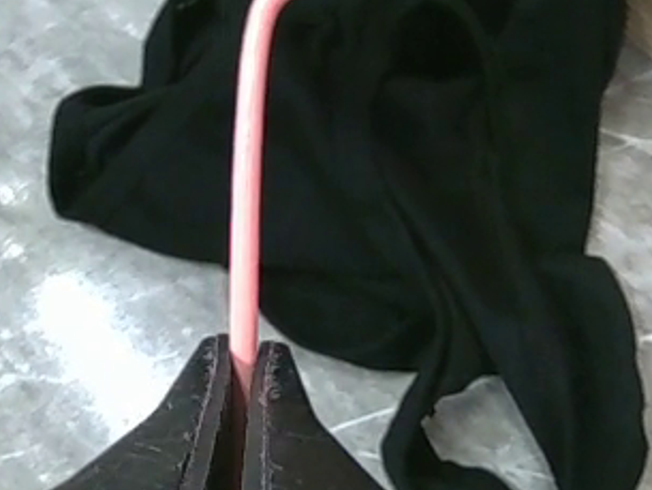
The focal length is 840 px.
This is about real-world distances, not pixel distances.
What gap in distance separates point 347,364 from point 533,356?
0.08m

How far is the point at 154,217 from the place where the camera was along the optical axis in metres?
0.35

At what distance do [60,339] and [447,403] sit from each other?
0.571ft

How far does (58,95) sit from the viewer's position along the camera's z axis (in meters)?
0.40

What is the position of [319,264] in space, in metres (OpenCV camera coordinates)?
(-0.003, 0.008, 0.337)

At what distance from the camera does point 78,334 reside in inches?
14.76

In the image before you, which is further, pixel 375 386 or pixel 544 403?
pixel 375 386

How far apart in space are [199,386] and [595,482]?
0.23 m

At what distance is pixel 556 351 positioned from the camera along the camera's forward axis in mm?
308

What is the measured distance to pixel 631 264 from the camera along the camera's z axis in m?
0.36

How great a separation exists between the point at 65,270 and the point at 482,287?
0.19m

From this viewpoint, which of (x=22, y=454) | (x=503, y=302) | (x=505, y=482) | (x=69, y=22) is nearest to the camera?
(x=503, y=302)

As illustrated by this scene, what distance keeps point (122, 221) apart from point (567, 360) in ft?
0.62

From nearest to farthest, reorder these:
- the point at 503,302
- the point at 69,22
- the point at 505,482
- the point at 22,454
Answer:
the point at 503,302 → the point at 505,482 → the point at 22,454 → the point at 69,22

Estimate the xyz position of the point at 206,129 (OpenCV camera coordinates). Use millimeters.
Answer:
(-49, -47, 343)

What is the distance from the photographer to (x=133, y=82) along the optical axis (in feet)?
1.31

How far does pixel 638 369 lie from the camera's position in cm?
32.3

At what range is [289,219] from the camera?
0.33 metres

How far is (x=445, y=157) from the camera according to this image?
342 millimetres

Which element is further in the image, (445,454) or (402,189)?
(445,454)

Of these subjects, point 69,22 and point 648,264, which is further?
point 69,22

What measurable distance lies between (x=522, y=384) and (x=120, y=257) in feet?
0.61

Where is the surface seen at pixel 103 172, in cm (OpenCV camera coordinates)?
(-9.5, -3.1, 35.3)
